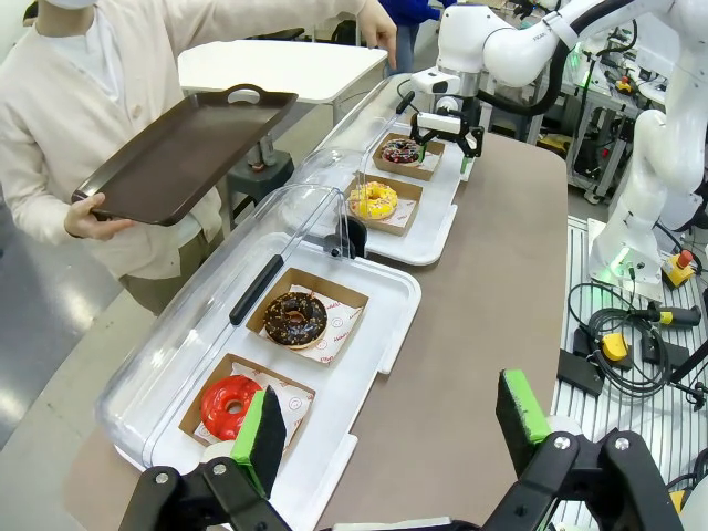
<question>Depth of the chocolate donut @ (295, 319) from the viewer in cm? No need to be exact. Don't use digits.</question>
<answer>fifty-eight centimetres</answer>
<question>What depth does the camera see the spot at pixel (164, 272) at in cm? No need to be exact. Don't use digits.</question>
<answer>eighty centimetres</answer>
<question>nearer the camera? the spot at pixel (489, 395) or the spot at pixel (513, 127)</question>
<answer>the spot at pixel (489, 395)</answer>
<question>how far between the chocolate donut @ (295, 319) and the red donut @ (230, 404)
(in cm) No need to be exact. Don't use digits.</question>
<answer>sixteen centimetres</answer>
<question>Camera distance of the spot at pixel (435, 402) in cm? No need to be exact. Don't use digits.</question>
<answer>fifty-three centimetres</answer>
